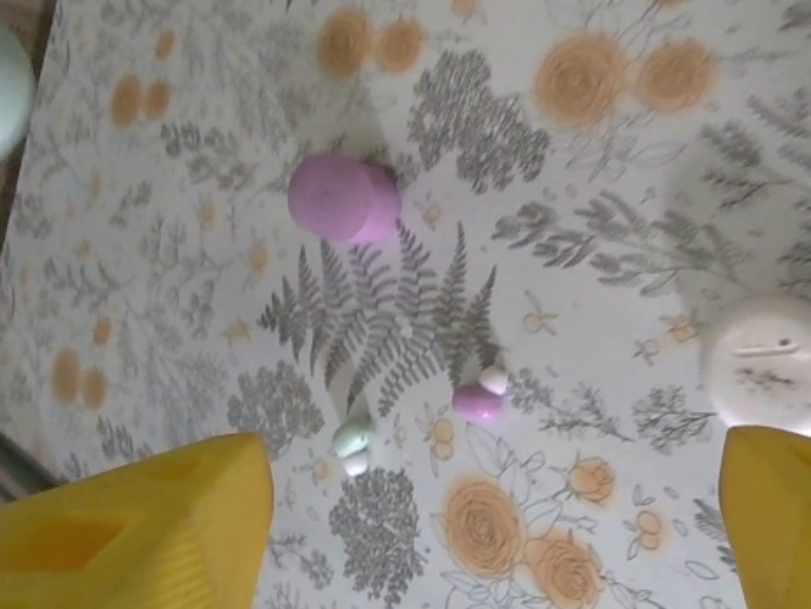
Operator: Could you tell me how far to the left or right the white case seen at 780,365 is from the fingers?
(a) right 9.2 cm
(b) left 9.2 cm
Robot: a
Operator: Please report the left/right offset of the mint earbud seen at 353,441 from the gripper.
(a) left 6.4 cm
(b) right 6.4 cm
Robot: a
Operator: distance from fingertips to the pink earbud seen at 480,401?
(a) 29.5 cm
(b) 20.2 cm
Robot: b
Operator: Project the fingertip-to-mint earbud seen at 353,441 vector onto the approach axis: how long is it?
(a) 25.9 cm
(b) 12.7 cm
(c) 37.1 cm
(d) 18.1 cm
Robot: d
Operator: I need to center on the closed pink case seen at 343,199. Shift left or right?
(a) left
(b) right
Robot: a
